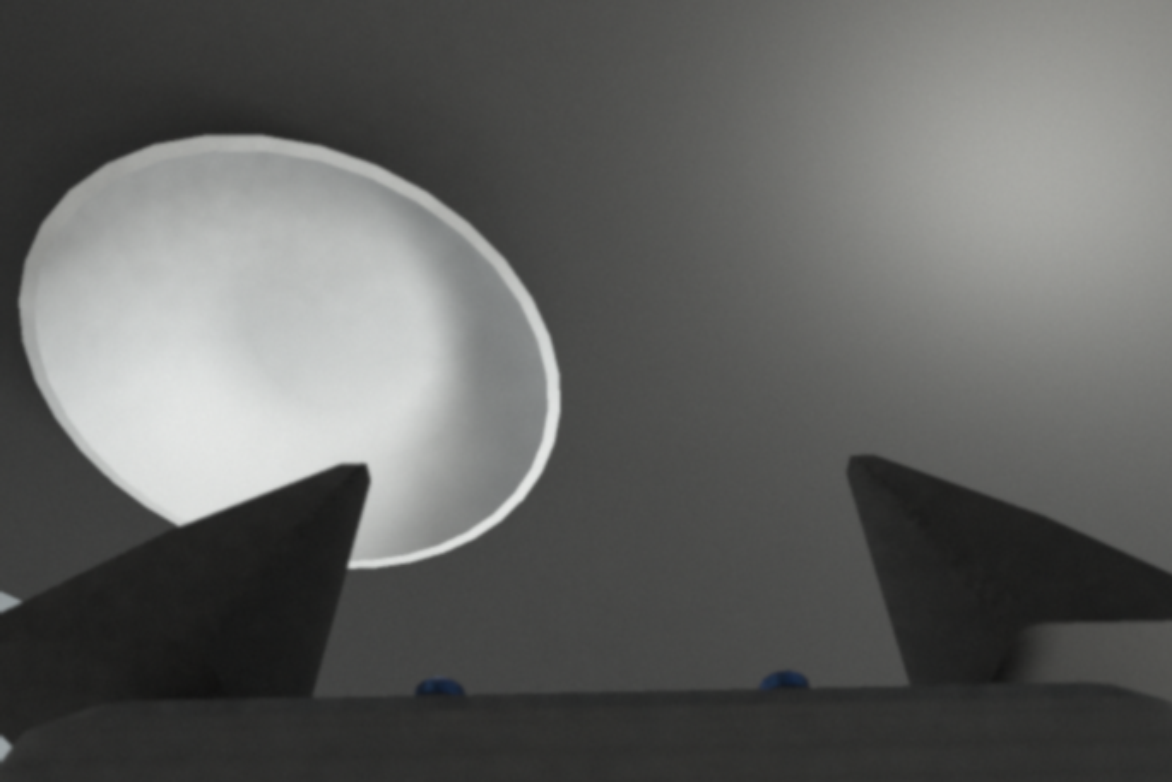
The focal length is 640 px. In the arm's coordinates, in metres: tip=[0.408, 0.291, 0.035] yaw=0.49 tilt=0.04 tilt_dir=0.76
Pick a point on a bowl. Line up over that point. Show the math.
Bowl: pixel (290, 339)
Where the gripper would land: (596, 276)
Error right in the picture ≈ -0.090 m
Error up in the picture ≈ -0.016 m
Picture right, in the arm's axes = (cos(yaw), sin(yaw)) = (cos(0.49), sin(0.49)) = (0.882, 0.471)
Picture up, in the arm's axes = (-sin(yaw), cos(yaw)) = (-0.471, 0.882)
Move = error right × picture right + error up × picture up = -0.090 × (0.882, 0.471) + (-0.016) × (-0.471, 0.882) = (-0.072, -0.057) m
New position = tip + move = (0.408, 0.291) + (-0.072, -0.057) = (0.336, 0.234) m
Length of the move = √((-0.072)² + (-0.057)²) = 0.092 m
Lined up to begin with (within 0.02 m)? 0.092 ≥ 0.02, so no
